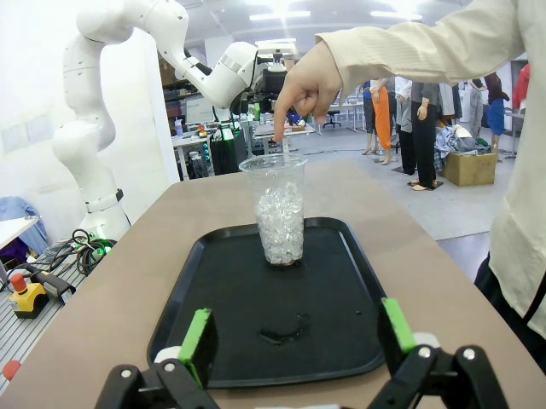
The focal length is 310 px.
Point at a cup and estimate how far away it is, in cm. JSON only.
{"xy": [274, 175], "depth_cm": 37.5}
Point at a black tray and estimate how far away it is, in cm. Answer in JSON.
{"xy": [321, 302], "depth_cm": 33.7}
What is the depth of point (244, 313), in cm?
34.1
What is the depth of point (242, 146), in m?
3.208
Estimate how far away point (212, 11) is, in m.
3.979
